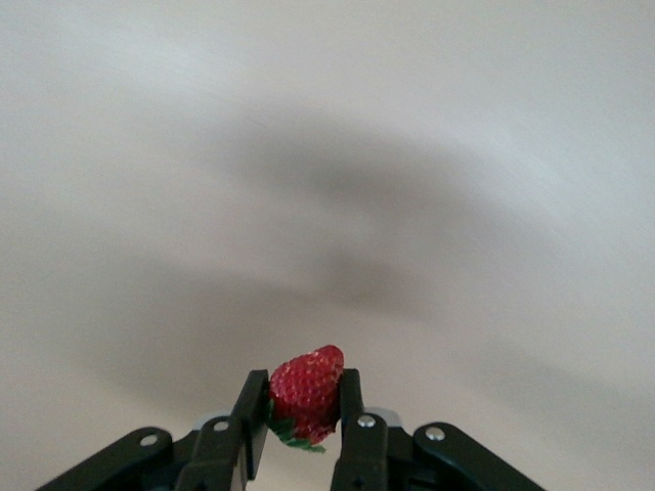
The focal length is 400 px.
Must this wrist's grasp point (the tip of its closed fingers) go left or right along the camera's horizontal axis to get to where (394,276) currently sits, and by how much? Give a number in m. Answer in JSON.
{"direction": "right", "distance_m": 0.052}

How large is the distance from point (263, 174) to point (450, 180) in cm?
12.1

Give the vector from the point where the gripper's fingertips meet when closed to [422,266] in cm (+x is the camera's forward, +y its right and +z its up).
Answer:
(8.6, 6.9, 4.8)

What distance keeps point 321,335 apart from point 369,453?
180 mm

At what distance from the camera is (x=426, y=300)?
25.4 cm

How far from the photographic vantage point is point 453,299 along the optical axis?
0.249m

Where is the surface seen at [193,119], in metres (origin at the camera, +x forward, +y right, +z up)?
(0.274, -0.095, 0.089)

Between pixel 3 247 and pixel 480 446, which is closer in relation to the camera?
pixel 480 446

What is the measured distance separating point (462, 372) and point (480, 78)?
180 millimetres

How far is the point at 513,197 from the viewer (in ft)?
0.748

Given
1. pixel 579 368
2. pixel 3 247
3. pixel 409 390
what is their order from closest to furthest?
pixel 579 368 → pixel 409 390 → pixel 3 247

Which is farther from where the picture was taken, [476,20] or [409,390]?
[409,390]

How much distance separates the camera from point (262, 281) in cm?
28.4

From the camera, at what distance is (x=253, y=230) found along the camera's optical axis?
0.278m

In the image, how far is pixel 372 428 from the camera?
4.47 inches

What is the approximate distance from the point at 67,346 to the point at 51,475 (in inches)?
5.80

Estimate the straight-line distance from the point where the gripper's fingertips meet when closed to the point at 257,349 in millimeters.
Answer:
141

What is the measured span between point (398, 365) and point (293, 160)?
0.507 feet

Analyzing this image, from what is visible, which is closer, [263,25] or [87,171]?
[263,25]

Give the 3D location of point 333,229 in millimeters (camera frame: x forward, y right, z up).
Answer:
(262, 2, 12)

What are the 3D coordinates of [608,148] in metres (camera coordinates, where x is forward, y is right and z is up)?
(0.210, 0.149, 0.053)

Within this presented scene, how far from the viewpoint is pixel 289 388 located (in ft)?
0.468

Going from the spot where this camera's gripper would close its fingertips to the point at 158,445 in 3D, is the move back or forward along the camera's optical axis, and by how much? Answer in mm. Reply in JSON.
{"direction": "back", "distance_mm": 57}

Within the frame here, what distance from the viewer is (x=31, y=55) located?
0.987ft

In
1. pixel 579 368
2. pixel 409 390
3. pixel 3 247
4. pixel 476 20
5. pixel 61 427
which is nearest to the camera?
pixel 476 20

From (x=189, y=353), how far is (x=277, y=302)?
0.304ft

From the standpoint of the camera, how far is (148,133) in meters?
0.286
